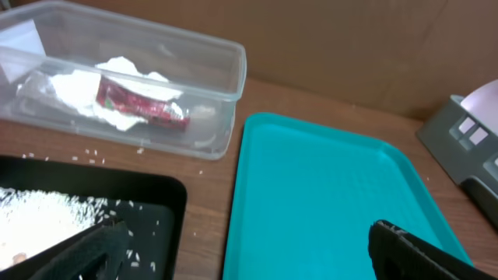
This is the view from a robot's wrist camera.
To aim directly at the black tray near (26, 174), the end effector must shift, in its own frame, down.
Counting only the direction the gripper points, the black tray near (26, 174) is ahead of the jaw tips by 138 millimetres.
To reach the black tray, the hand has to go left.
